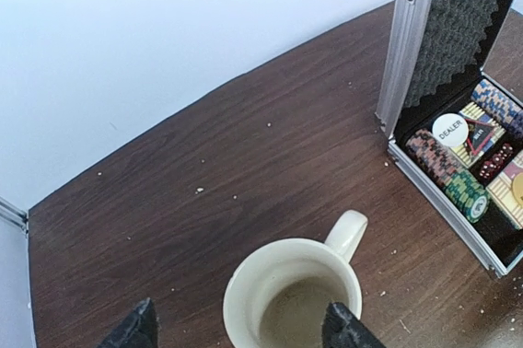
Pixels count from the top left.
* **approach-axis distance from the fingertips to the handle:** 0.11 metres
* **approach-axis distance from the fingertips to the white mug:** 0.13 metres
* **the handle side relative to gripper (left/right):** right
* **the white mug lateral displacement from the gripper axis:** right by 0.04 metres
